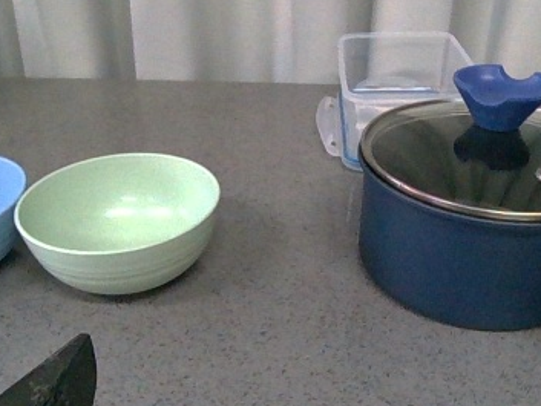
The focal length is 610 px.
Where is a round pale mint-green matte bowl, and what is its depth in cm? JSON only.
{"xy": [118, 221], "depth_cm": 46.4}
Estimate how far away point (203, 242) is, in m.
0.40
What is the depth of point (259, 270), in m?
0.43
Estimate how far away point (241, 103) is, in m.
0.71
